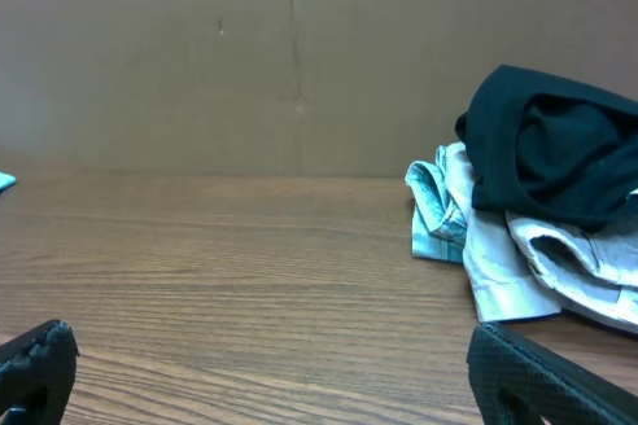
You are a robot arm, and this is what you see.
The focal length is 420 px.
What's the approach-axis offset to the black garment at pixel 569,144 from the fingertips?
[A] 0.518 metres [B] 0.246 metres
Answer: [B]
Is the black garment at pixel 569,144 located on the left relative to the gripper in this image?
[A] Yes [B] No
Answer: [B]
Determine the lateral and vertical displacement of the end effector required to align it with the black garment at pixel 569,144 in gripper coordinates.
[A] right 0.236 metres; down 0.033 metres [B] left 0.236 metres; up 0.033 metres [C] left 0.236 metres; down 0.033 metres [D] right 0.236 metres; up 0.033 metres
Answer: [A]
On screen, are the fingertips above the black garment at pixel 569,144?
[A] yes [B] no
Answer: [B]
